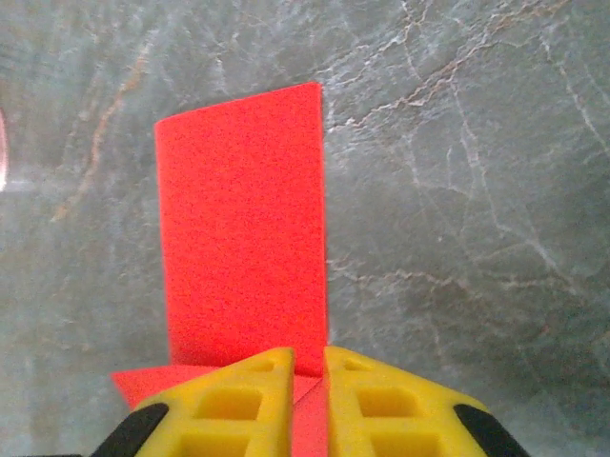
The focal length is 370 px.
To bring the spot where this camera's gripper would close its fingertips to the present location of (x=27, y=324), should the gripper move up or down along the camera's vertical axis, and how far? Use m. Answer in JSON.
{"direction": "down", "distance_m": 0.059}

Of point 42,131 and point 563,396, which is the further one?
point 42,131

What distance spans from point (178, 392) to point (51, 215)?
289 mm

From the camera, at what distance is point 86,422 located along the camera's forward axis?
0.276m

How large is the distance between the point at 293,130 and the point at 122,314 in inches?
6.61

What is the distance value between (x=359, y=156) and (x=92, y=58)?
204mm

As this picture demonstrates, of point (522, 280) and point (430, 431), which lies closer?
point (430, 431)

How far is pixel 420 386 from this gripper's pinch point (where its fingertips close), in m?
0.032

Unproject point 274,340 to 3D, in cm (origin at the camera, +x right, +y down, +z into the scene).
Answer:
(-1.3, 4.5, 14.5)

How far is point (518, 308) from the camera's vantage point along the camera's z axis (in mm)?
92

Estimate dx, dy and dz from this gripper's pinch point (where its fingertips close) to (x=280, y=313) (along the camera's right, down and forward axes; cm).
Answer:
(-1.1, -0.1, 4.9)

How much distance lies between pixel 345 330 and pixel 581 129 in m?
0.086

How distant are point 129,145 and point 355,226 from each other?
15.2cm

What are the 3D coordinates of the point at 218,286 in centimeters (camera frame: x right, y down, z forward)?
(-4.0, 2.7, 16.5)

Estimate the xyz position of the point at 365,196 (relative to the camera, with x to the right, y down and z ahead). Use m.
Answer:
(0.018, -0.009, 0.117)

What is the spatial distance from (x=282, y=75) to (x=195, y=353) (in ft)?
0.436

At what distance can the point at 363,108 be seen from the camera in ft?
0.376

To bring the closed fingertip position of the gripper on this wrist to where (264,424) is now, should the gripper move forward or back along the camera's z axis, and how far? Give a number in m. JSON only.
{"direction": "back", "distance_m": 0.035}

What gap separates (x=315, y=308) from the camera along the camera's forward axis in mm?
132

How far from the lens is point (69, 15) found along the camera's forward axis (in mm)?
245

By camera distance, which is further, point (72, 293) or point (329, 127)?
point (72, 293)

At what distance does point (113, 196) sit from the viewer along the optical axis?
0.222m

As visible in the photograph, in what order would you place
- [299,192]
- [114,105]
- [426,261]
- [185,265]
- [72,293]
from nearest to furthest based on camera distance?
1. [426,261]
2. [299,192]
3. [185,265]
4. [114,105]
5. [72,293]

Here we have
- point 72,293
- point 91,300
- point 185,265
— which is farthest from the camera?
point 72,293

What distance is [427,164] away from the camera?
104 millimetres

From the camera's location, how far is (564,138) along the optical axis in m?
0.084

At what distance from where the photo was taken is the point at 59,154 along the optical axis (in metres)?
0.273
